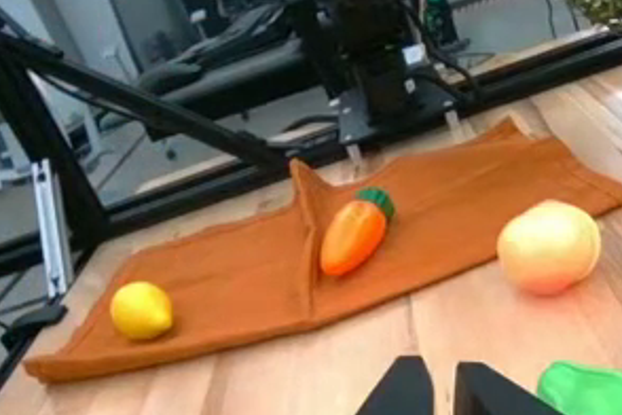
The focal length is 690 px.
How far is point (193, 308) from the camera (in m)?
0.538
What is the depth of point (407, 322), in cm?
43.0
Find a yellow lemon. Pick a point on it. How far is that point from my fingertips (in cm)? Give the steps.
Where the fingertips would meet: pixel (430, 390), depth ≈ 10.9 cm
Yellow lemon: pixel (140, 305), depth ≈ 50.2 cm
Forward = object depth − fingertip depth = 50.2 − 10.9 = 39.3 cm
Right of the fingertips ≈ -17.3 cm
Down from the fingertips ≈ 0.5 cm
Straight-line distance = √(forward² + right² + down²) = √(39.3² + (-17.3)² + 0.5²) = 42.9 cm
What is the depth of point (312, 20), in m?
1.013
